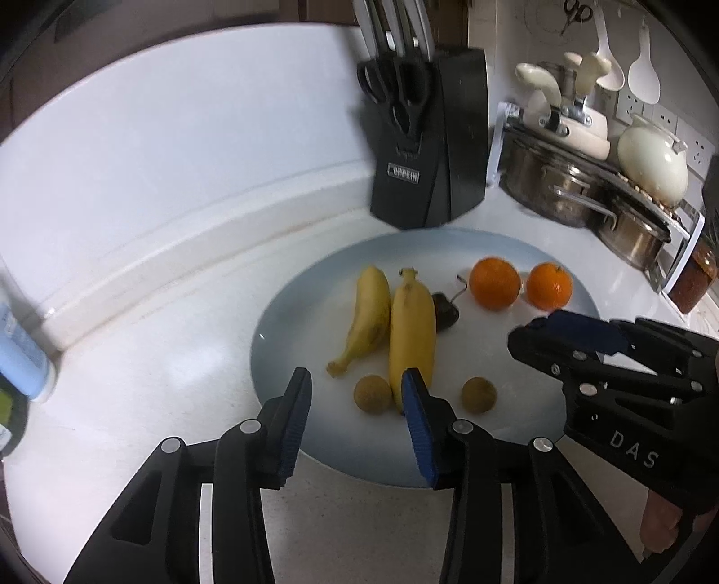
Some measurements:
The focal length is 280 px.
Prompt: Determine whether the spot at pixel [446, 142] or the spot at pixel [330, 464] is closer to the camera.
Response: The spot at pixel [330, 464]

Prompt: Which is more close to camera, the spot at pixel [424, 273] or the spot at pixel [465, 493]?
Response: The spot at pixel [465, 493]

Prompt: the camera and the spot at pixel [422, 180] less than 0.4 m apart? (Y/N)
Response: Y

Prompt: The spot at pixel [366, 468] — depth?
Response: 0.126 m

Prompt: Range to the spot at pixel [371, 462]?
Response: 0.132 m

